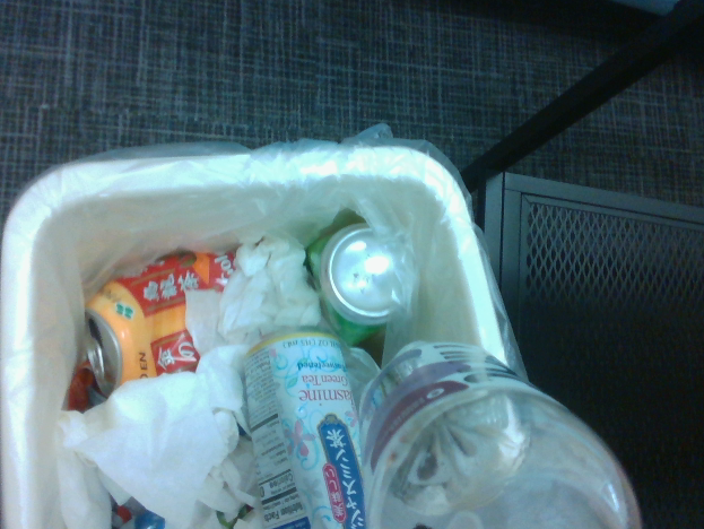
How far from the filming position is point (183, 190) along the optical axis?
1.111 ft

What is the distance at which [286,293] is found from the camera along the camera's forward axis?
424 mm

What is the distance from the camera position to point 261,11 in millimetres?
551

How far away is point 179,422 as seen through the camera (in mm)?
367

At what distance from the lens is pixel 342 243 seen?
40.2cm

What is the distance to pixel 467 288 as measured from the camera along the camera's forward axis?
352mm

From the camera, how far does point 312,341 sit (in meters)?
0.389

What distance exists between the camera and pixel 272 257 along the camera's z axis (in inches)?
16.99
